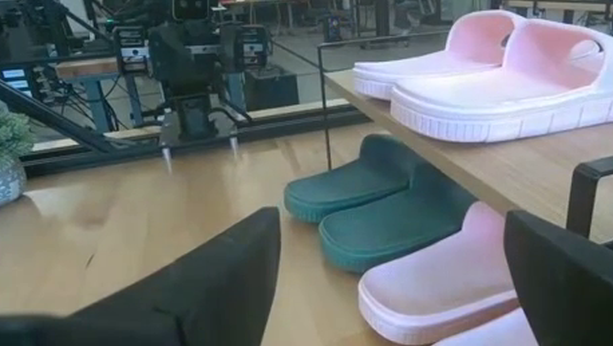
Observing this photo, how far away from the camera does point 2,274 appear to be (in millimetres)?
463

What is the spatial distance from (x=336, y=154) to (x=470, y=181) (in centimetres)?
42.7

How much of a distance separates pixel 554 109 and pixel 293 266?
0.875 ft

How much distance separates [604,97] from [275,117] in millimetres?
579

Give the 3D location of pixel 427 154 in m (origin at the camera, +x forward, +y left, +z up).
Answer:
(0.275, -0.079, 0.012)

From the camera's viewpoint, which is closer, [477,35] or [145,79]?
[477,35]

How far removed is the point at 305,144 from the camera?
718mm

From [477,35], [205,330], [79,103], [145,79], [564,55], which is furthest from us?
[79,103]

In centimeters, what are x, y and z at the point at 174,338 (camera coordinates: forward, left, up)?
(5.8, 1.7, -2.1)

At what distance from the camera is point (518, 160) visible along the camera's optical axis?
0.24m

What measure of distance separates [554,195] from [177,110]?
627mm

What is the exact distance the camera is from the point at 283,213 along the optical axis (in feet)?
1.70

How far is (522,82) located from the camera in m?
0.30

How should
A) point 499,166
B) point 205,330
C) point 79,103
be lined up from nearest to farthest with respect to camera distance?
point 205,330 < point 499,166 < point 79,103

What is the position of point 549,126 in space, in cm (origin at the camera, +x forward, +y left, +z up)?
(26.8, -16.0, 3.0)

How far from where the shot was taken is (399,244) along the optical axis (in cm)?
38.9

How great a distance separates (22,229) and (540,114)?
1.856 feet

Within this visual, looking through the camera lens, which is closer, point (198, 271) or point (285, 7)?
point (198, 271)

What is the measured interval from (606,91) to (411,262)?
19.5cm

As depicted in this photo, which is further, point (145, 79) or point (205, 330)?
point (145, 79)

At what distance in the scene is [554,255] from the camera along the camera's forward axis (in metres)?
0.08

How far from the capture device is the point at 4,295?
0.43m

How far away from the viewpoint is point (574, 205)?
18.5 centimetres
